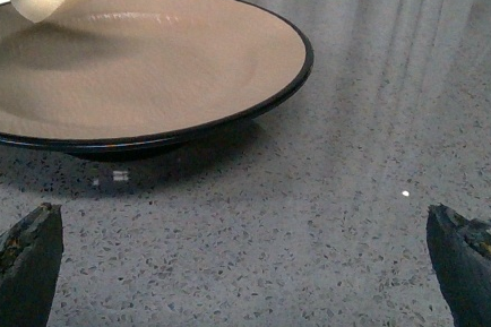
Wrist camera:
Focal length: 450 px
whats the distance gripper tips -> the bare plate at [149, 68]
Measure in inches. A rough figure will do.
8
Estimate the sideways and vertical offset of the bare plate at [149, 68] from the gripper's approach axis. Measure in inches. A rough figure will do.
left by 2, down by 2
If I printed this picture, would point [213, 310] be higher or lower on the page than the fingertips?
lower
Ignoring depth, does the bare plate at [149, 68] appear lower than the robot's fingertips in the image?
no
